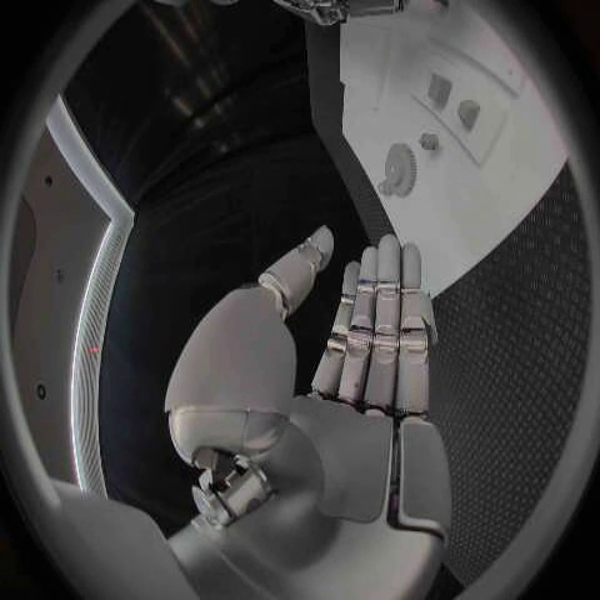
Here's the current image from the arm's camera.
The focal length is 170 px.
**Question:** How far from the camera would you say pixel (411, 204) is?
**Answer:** 0.202 m

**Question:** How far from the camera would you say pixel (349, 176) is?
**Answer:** 0.437 m

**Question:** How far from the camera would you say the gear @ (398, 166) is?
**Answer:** 0.188 m

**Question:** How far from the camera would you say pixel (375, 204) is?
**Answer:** 0.325 m

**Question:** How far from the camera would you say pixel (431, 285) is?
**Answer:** 0.197 m

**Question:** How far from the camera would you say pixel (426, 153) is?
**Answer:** 0.139 m

